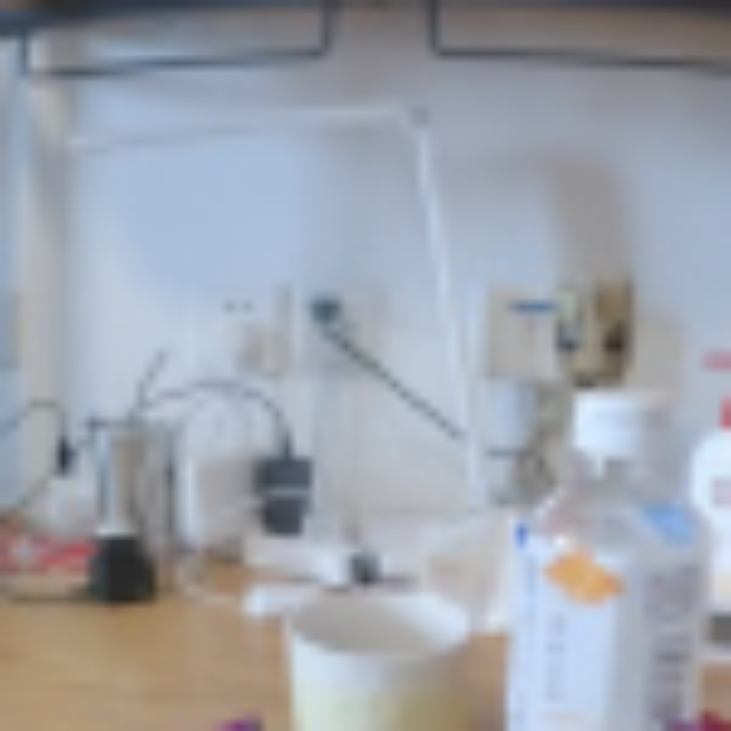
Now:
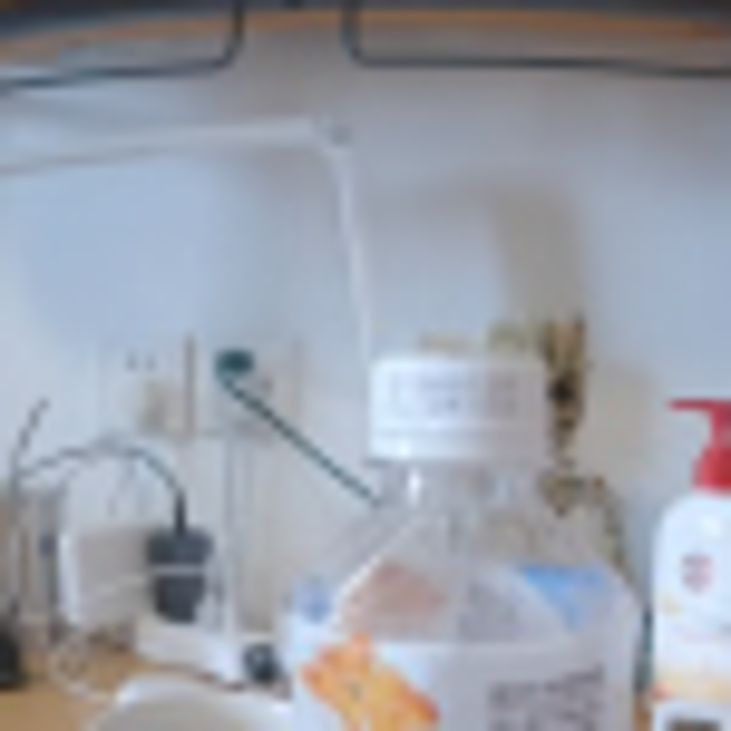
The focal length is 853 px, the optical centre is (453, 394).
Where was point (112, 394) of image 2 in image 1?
[211, 336]
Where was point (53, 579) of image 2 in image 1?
[174, 504]
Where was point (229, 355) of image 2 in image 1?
[320, 302]
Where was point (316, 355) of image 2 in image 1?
[397, 301]
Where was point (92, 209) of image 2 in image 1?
[189, 173]
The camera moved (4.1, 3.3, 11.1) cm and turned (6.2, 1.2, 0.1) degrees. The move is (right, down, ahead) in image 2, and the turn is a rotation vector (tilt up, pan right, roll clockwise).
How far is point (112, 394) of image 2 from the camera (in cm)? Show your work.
In image 1: (211, 336)
Lens distortion: too large to triangulate
Depth ≈ 67.8 cm
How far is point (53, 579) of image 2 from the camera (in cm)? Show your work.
In image 1: (174, 504)
Lens distortion: too large to triangulate
Depth ≈ 56.5 cm
